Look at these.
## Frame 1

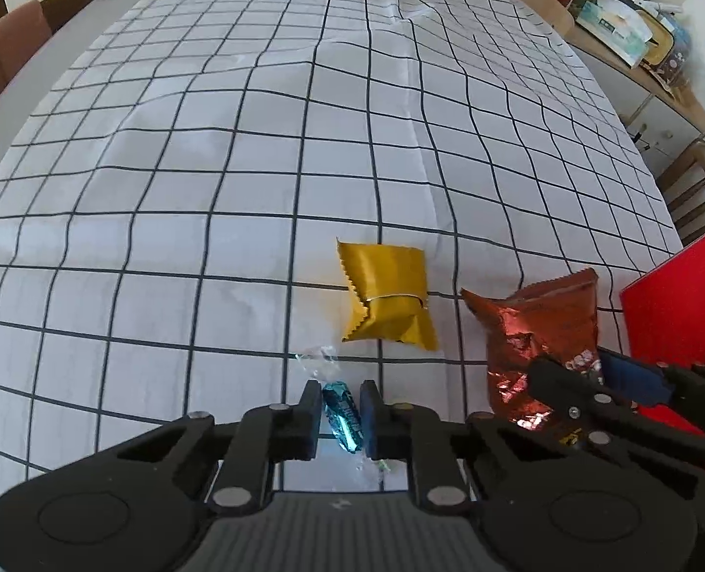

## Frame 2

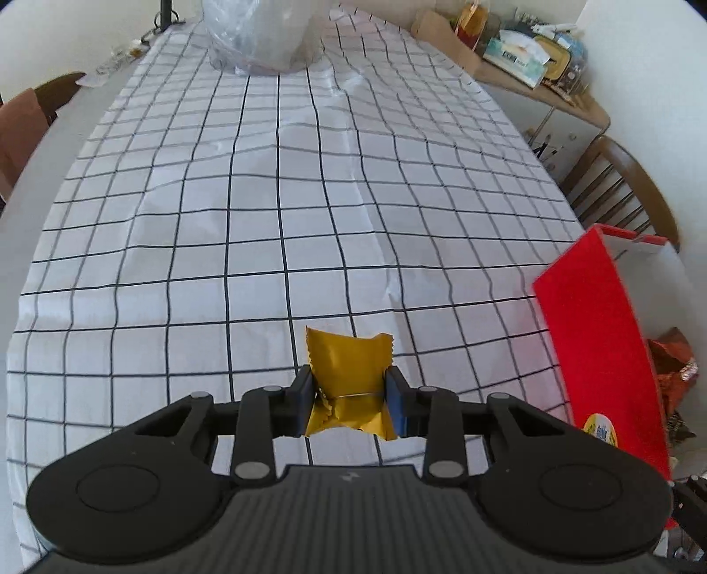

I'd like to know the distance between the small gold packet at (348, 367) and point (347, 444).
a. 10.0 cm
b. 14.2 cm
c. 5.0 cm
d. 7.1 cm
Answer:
a
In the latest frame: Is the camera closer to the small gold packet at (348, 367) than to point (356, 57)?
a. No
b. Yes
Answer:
b
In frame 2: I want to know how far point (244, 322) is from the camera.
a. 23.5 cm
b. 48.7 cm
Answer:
a
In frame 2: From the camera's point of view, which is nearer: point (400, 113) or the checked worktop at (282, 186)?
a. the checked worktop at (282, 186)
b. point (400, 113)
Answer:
a
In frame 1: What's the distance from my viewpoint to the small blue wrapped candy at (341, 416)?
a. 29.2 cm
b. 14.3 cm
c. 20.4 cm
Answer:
b
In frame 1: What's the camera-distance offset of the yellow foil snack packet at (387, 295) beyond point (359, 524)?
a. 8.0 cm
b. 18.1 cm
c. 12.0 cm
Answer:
c
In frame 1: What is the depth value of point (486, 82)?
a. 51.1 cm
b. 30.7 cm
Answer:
b
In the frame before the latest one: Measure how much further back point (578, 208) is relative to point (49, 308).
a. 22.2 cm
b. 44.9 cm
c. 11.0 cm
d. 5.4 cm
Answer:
c
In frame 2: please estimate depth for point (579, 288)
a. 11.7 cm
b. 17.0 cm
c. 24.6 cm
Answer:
c
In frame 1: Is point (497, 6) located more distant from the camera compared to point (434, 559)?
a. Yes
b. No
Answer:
a
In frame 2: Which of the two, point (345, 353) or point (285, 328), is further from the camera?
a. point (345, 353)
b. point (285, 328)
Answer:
b
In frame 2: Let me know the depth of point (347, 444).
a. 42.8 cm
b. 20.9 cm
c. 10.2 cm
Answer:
b
